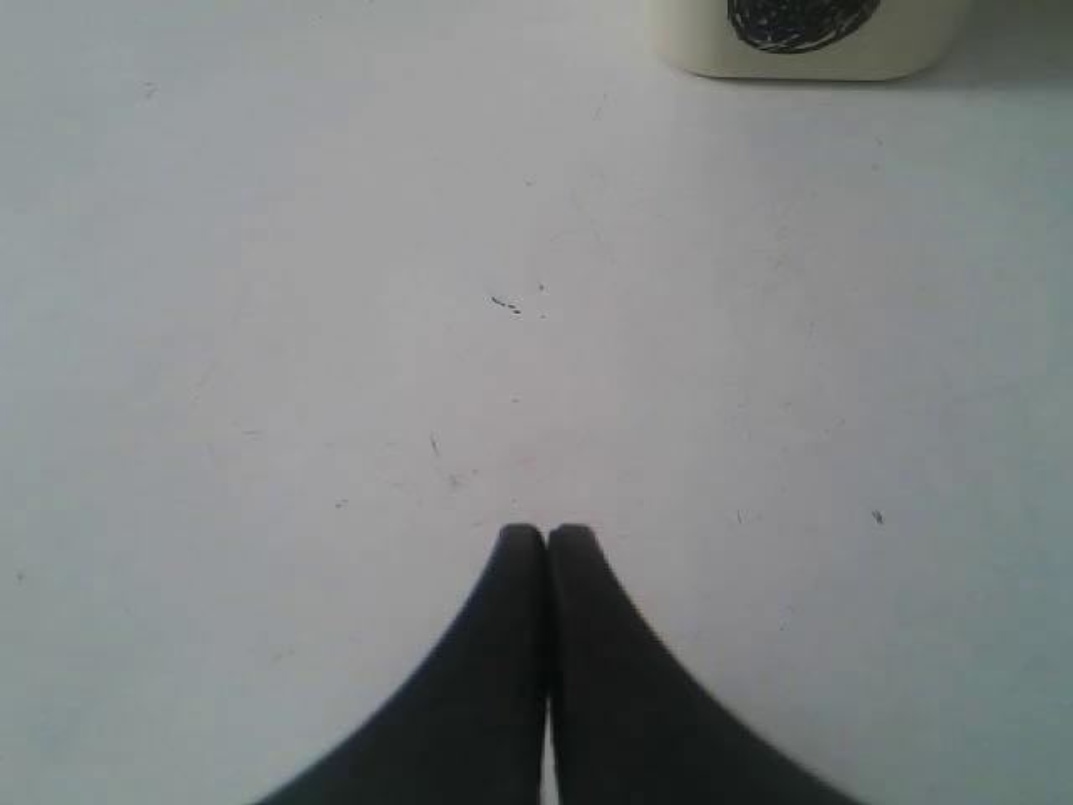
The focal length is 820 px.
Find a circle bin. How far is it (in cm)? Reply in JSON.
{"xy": [805, 42], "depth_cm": 39.1}
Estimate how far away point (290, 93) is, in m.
0.441
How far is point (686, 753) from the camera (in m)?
0.065
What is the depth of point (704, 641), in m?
0.225
